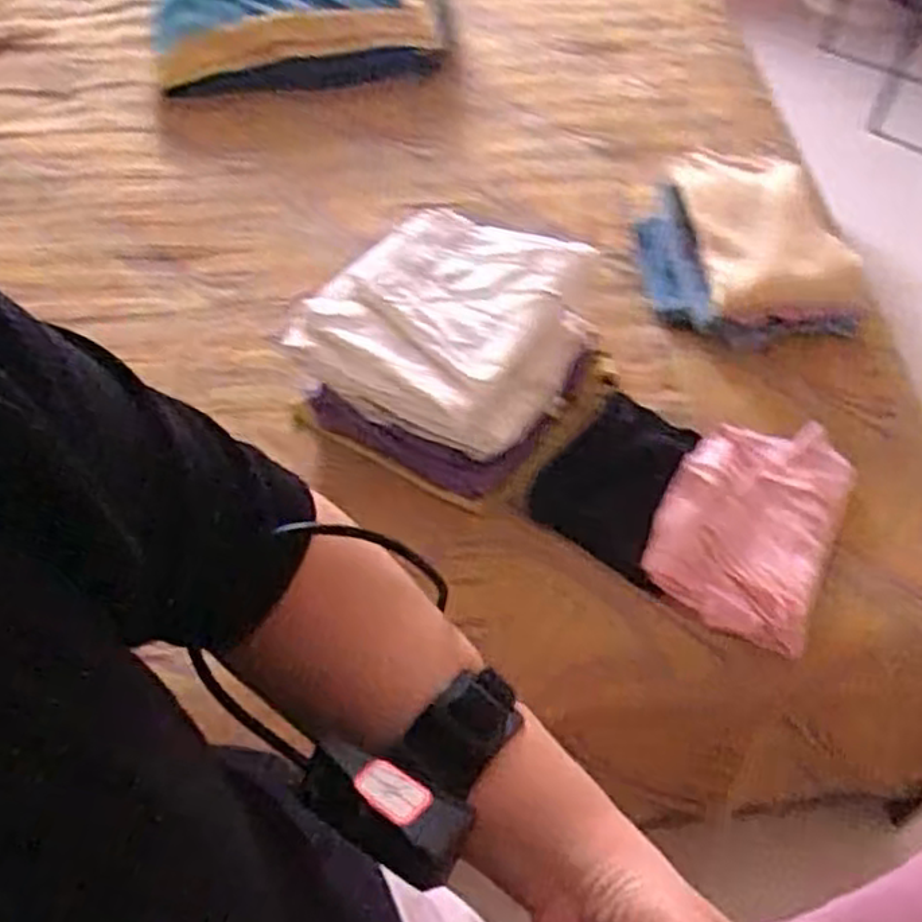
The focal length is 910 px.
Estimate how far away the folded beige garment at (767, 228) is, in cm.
126.7
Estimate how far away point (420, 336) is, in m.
1.06
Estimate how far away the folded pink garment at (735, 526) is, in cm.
107.1
